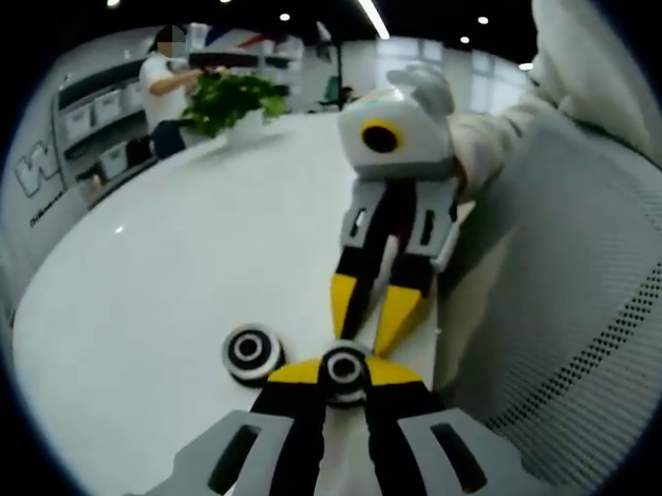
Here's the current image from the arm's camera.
Relative to the camera, pixel [238, 156] sits at a depth of 23.4 inches.
Of pixel [403, 350] and pixel [483, 100], the one nearer the lens is pixel [403, 350].
Comparing pixel [327, 247] and pixel [361, 359], the smaller distance from the camera belongs to pixel [361, 359].
